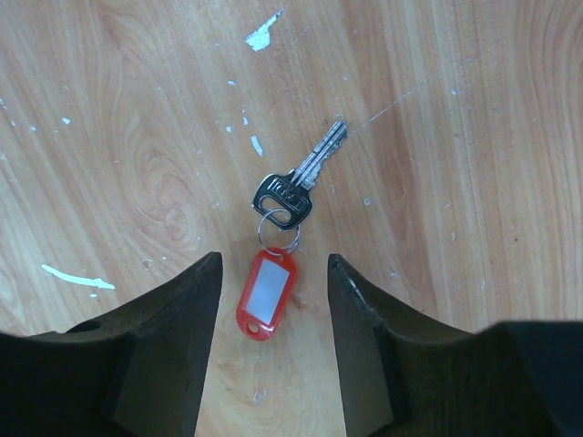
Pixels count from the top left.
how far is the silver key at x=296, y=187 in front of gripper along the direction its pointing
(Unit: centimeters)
2.8 centimetres

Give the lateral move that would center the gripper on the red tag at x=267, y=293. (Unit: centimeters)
0.3 centimetres left

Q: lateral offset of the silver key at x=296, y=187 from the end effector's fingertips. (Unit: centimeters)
1.0 centimetres right

